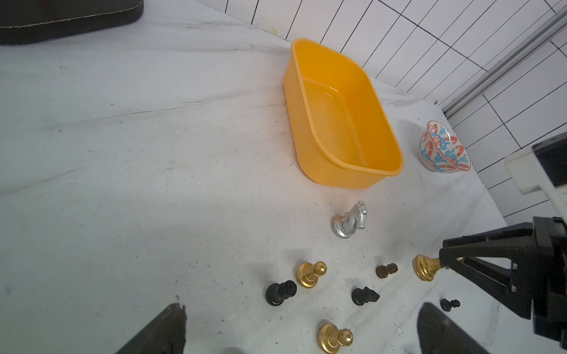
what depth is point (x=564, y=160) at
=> 16.3 cm
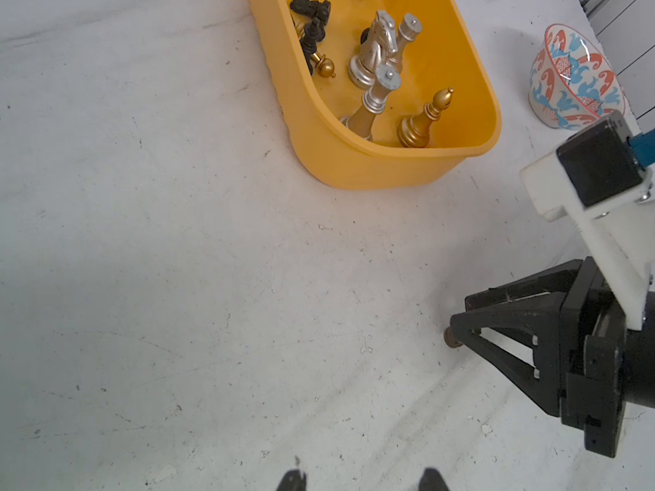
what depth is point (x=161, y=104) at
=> 26.1 cm
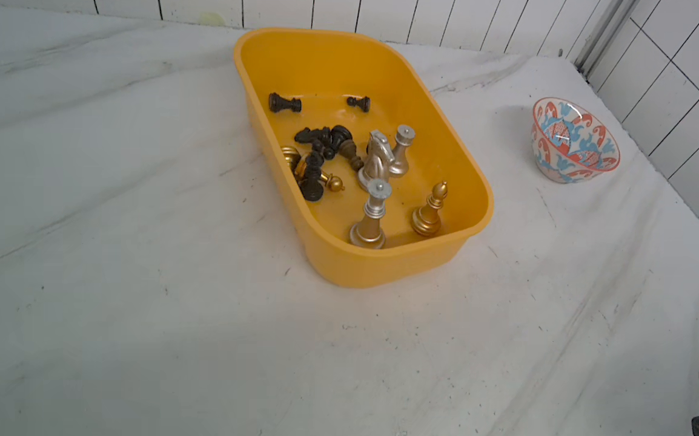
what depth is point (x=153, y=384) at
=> 27.2 cm
